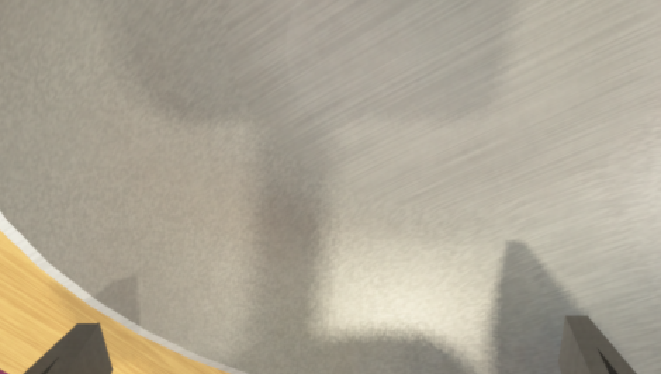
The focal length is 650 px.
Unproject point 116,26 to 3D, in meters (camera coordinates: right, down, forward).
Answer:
(-0.037, -0.028, 0.117)

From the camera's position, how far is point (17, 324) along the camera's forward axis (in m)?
0.243

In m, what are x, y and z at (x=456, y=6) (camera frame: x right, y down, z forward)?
(0.024, -0.034, 0.118)

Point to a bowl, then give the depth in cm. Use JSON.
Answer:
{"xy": [459, 78], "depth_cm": 13.0}

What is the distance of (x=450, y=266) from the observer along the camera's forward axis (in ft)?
0.542

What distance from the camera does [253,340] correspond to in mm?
161

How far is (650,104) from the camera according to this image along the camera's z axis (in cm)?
12.8

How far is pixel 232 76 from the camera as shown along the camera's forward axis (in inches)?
5.39

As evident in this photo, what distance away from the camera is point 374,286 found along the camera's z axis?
0.551ft

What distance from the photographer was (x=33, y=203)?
4.95 inches

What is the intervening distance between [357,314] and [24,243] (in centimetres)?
7.9

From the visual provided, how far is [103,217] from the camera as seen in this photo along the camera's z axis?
0.455 feet
